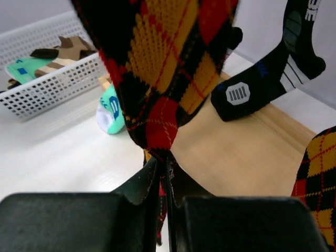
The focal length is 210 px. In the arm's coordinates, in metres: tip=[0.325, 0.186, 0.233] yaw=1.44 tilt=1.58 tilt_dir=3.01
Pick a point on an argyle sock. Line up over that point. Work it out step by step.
Argyle sock: pixel (157, 68)
Going straight down, the gripper lands at: (170, 231)
Offset right in the image ≈ 0.002 m
Offset up in the image ≈ -0.015 m, after correcting for the viewing angle (in raw pixels, the point is above the landing spot)
Image right, in the arm's axes = (cos(yaw), sin(yaw)) = (cos(1.44), sin(1.44)) = (0.130, 0.991)
Image up, in the arm's axes = (-sin(yaw), cos(yaw)) = (-0.991, 0.130)
Move = offset right * image right + offset up * image up = 0.002 * (0.130, 0.991) + (-0.015) * (-0.991, 0.130) = (0.015, 0.000) m
New position = tip + move = (0.325, 0.186) + (0.015, 0.000) = (0.340, 0.186) m
Length of the move = sqrt(0.015^2 + 0.000^2) = 0.015 m
Lined up before the move (within 0.02 m)? 0.015 < 0.02, so yes
